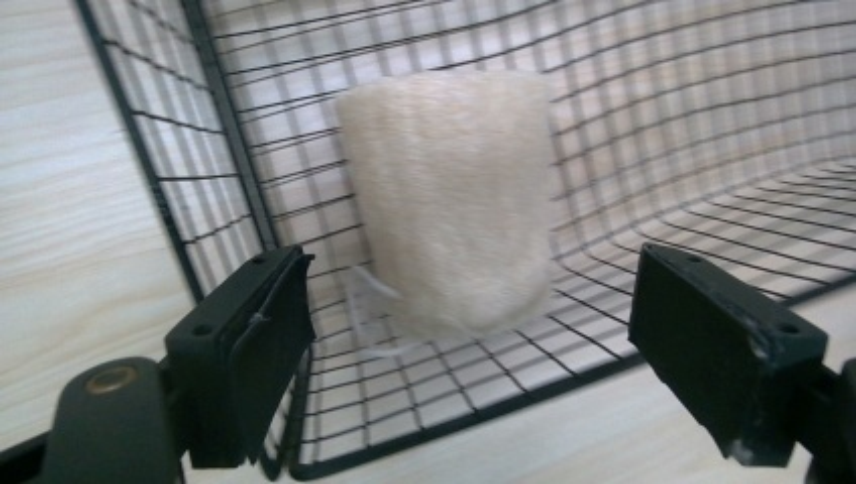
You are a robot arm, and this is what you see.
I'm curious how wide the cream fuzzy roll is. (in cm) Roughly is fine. 6
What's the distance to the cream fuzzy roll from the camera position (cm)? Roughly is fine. 12
